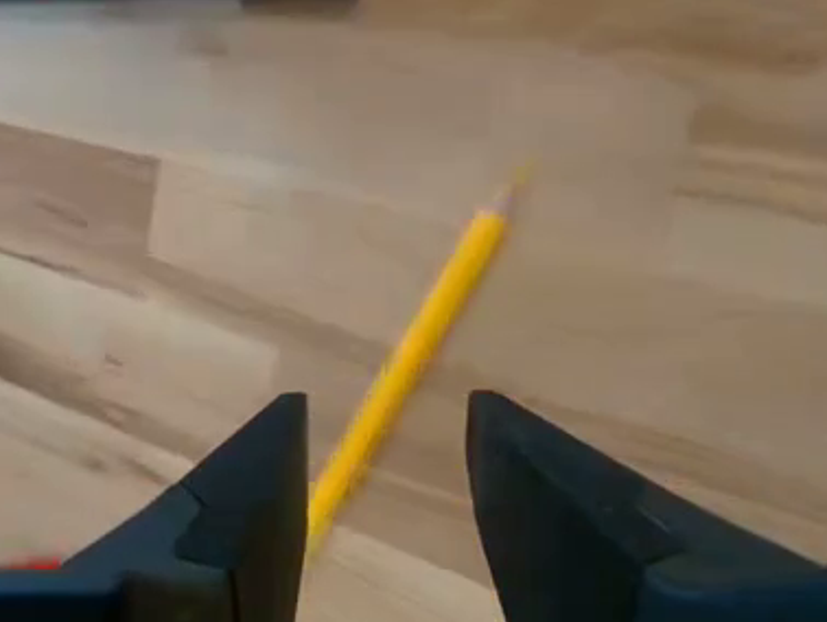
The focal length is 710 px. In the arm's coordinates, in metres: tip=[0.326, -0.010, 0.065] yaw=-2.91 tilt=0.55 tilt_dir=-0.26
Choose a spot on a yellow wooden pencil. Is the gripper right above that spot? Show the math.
Yellow wooden pencil: at (408, 379)
Where the gripper would land: (517, 345)
Gap right in the picture ≈ -0.027 m
Gap up in the picture ≈ -0.011 m
Picture right, in the arm's axes = (cos(yaw), sin(yaw)) = (cos(-2.91), sin(-2.91)) = (-0.973, -0.230)
Picture up, in the arm's axes = (-sin(yaw), cos(yaw)) = (0.230, -0.973)
Move = gap right × picture right + gap up × picture up = -0.027 × (-0.973, -0.230) + (-0.011) × (0.230, -0.973) = (0.024, 0.017) m
Goal = tip + move = (0.326, -0.010) + (0.024, 0.017) = (0.350, 0.007) m
Distance to move = √(0.024² + 0.017²) = 0.029 m
Lined up (within 0.02 m)? 0.029 ≥ 0.02, so no
